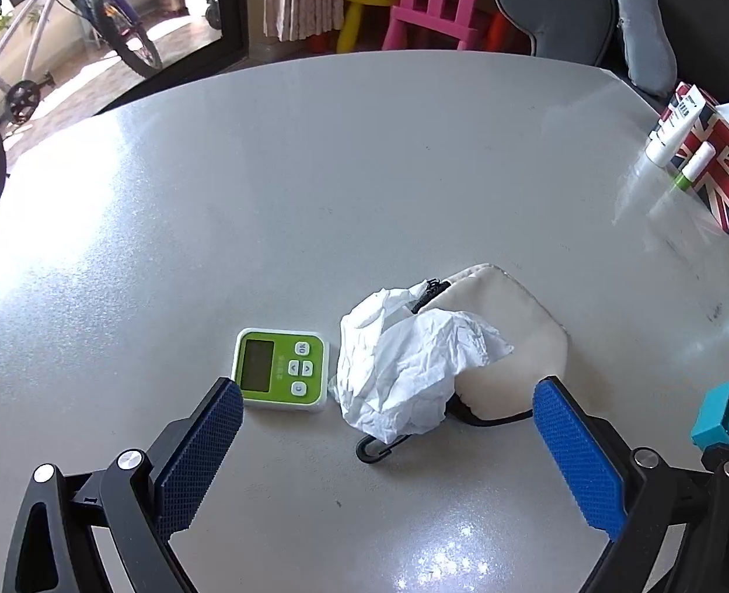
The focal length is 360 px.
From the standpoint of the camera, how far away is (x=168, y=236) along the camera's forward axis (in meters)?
0.207

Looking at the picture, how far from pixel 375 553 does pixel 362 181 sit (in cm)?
22.0

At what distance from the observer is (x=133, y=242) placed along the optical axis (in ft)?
0.670

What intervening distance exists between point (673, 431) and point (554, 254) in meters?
0.152

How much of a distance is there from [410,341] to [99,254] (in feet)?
0.719

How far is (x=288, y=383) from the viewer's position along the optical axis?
163 millimetres

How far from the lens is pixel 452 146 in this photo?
0.853 ft

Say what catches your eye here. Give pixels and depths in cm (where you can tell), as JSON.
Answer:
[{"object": "tissue", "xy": [407, 362], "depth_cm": 12.2}, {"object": "pouch", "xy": [508, 333]}, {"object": "green timer", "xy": [279, 367], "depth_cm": 16.6}]

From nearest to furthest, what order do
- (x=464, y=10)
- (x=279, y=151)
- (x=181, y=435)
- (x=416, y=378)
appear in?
(x=181, y=435) < (x=416, y=378) < (x=279, y=151) < (x=464, y=10)

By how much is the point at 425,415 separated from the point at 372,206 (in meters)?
0.137

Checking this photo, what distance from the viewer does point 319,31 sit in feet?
3.358

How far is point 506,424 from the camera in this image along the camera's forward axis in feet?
0.538

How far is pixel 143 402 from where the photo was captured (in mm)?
159

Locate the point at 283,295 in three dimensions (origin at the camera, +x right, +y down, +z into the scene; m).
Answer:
(-0.044, 0.000, 0.193)

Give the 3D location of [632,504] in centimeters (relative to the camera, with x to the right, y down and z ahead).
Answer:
(5.5, 4.5, 5.0)

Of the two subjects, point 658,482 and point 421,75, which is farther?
point 421,75

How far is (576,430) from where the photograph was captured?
78 mm

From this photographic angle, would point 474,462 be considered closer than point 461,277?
Yes
